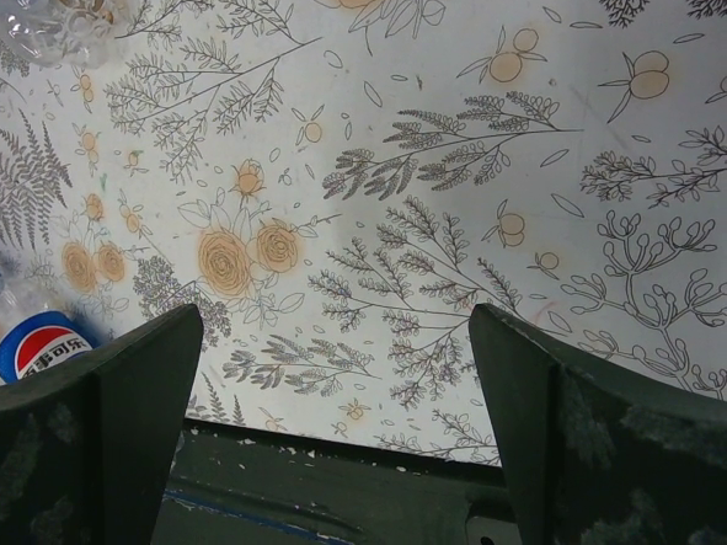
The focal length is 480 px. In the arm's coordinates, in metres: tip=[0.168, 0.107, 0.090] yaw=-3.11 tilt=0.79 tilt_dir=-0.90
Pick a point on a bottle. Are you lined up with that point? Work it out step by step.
Bottle: at (15, 329)
Going straight down, the gripper lands at: (427, 257)
Gap right in the picture ≈ -0.286 m
Gap up in the picture ≈ -0.078 m
Picture right, in the arm's axes = (cos(yaw), sin(yaw)) = (cos(-3.11), sin(-3.11)) = (-1.000, -0.032)
Picture up, in the arm's axes = (-sin(yaw), cos(yaw)) = (0.032, -1.000)
Move = gap right · picture right + gap up · picture up = -0.286 · (-1.000, -0.032) + (-0.078) · (0.032, -1.000) = (0.284, 0.087) m
Target = tip + move = (0.168, 0.107) + (0.284, 0.087) = (0.452, 0.194) m
Length of the move = √(0.284² + 0.087²) = 0.297 m
Lined up (within 0.02 m)? 0.297 ≥ 0.02, so no
